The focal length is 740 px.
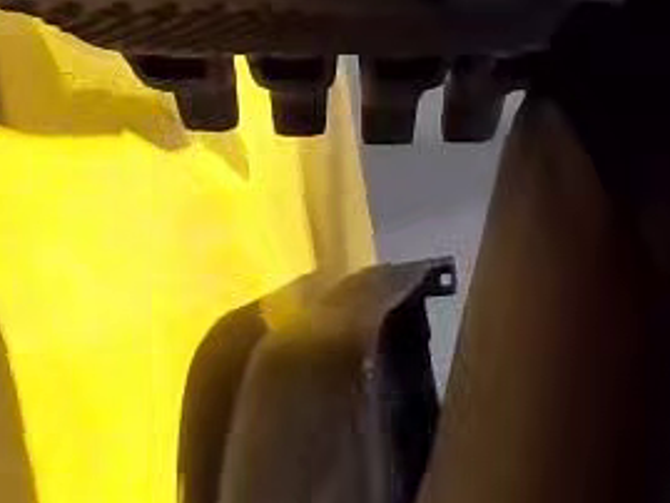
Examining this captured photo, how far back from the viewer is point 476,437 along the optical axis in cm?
6.6

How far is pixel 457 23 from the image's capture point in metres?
0.07

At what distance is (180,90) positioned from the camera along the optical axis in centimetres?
11.6

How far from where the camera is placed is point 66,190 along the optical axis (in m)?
0.13

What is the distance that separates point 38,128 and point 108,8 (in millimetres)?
62

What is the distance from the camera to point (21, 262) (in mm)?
113

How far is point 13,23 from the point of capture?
122mm

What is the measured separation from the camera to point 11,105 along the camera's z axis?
118 mm

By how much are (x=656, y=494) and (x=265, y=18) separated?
0.05 metres

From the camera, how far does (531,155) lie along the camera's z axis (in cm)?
6.2

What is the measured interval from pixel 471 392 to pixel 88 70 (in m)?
0.11

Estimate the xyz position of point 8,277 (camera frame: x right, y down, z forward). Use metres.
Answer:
(-0.048, 0.004, 0.110)

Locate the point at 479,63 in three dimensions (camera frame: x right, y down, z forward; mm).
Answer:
(19, -24, 94)

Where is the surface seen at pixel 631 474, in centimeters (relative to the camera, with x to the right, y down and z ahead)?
(2.0, 1.5, 5.0)

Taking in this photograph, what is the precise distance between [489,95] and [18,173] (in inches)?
2.86

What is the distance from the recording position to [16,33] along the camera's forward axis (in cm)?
12.2
